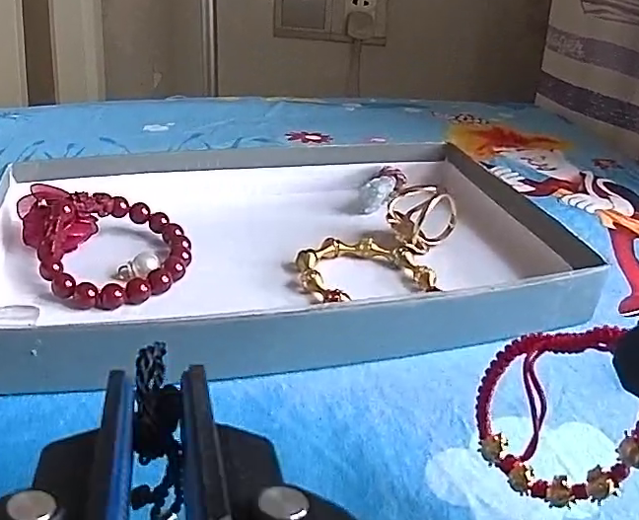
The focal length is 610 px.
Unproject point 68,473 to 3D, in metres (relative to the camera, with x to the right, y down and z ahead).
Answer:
(-0.036, 0.033, 0.082)

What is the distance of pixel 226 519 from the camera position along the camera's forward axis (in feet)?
0.249

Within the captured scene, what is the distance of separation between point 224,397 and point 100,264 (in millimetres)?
111

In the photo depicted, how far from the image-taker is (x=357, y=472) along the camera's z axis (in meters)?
0.202

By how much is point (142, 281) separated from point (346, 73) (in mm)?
746

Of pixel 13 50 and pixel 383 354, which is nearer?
pixel 383 354

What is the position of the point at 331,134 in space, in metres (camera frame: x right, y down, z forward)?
(0.013, -0.107, 0.522)

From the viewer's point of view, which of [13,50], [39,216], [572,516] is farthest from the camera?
[13,50]

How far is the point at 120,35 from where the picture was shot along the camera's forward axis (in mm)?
867

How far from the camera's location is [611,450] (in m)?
0.219

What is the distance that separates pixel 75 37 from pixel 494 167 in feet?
2.088

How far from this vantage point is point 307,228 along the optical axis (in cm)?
34.7

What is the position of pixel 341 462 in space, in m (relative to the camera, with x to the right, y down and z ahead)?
(0.010, 0.070, 0.205)

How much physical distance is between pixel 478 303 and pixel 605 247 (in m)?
0.181

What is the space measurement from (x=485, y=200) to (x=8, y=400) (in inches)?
11.81

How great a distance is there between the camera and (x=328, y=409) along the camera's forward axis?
22.8cm

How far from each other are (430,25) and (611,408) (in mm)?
800

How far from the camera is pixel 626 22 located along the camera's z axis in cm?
61.9

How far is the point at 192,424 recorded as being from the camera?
97 millimetres

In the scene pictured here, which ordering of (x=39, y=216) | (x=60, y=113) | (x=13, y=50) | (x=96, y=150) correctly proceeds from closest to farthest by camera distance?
1. (x=39, y=216)
2. (x=96, y=150)
3. (x=60, y=113)
4. (x=13, y=50)

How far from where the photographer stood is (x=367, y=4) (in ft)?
2.916

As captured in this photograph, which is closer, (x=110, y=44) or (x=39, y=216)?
(x=39, y=216)

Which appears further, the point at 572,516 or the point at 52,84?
the point at 52,84
